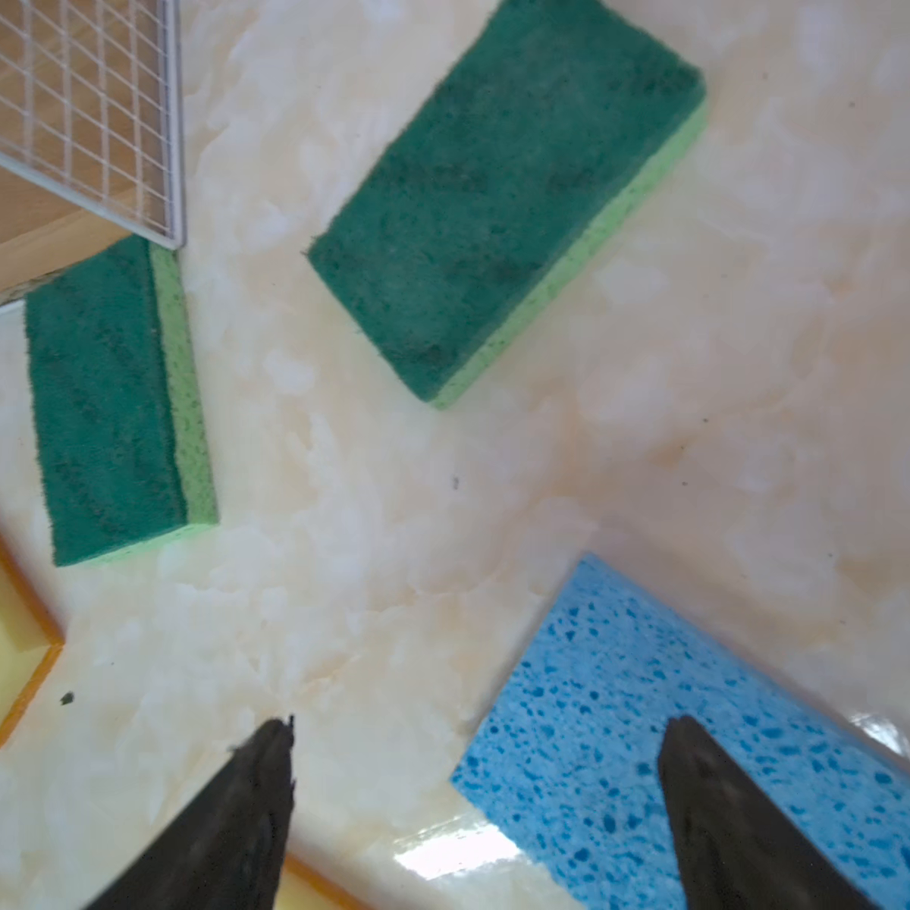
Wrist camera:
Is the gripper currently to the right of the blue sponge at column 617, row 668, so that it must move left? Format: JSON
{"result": false}
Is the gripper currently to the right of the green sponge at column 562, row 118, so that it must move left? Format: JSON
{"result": false}
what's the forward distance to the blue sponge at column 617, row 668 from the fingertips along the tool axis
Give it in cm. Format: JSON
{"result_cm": 4.1}
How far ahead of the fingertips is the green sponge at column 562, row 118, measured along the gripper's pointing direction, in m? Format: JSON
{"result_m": 0.111}
